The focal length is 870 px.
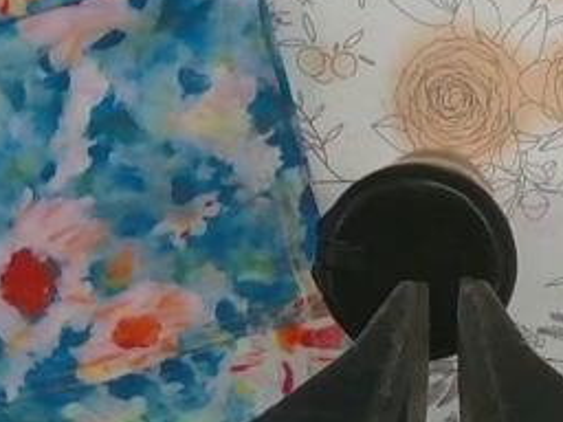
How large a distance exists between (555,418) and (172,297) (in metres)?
0.21

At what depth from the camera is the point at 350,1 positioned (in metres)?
0.27

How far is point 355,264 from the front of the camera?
6.86 inches

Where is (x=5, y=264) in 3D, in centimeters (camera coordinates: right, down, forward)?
(-8.3, 1.6, 28.6)

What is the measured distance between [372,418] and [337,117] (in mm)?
198

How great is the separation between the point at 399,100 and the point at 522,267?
67 millimetres

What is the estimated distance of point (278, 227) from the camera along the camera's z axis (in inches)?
10.98

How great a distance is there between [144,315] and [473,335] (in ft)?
0.59

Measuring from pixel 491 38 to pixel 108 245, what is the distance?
0.13 meters

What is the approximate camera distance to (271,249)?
28.0 cm

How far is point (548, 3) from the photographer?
0.854ft

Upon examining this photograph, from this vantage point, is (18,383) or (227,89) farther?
(18,383)

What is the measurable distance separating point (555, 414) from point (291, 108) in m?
0.20

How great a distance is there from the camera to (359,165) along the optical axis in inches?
10.95

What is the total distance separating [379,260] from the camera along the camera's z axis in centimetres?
17.3

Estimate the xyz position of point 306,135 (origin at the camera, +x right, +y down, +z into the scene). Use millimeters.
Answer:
(9, -24, 280)

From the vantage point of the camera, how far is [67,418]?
0.30 metres

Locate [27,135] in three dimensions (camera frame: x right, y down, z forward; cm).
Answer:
(-7.7, -2.4, 28.8)

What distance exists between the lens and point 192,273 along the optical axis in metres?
0.28
